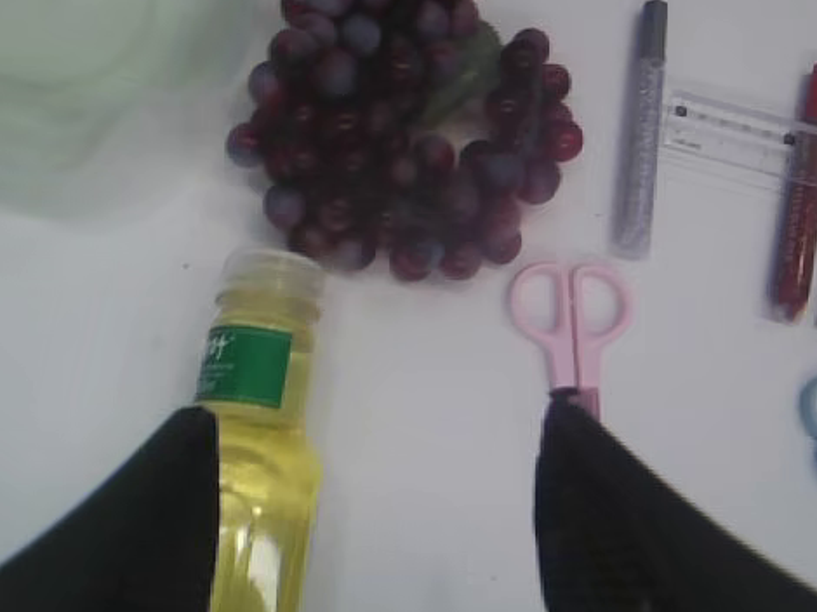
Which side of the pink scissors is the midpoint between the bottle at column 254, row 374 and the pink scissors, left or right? Left
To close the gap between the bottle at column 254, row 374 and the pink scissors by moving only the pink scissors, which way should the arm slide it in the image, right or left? Left
